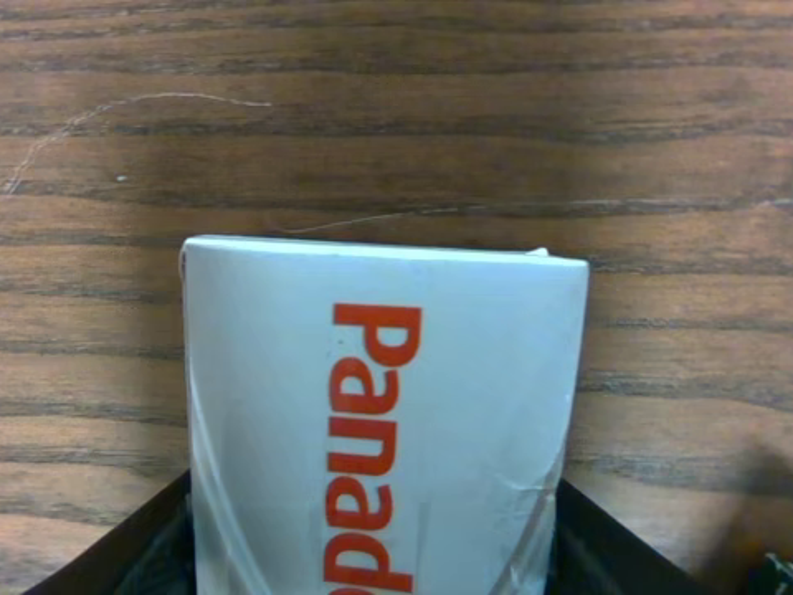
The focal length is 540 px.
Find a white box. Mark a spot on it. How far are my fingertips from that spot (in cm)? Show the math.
Where the fingertips would meet: at (349, 488), depth: about 9.5 cm
White box: at (321, 314), depth: about 6.4 cm
Ahead = object depth - fingertip depth = 6.4 - 9.5 = -3.1 cm
Right of the fingertips: about -0.3 cm
Down from the fingertips: about -3.2 cm
Total distance = sqrt(ahead^2 + right^2 + down^2) = sqrt((-3.1)^2 + (-0.3)^2 + (-3.2)^2) = 4.5 cm
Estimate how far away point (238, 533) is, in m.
0.070
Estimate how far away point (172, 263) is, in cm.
9.8
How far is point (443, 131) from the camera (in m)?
0.092
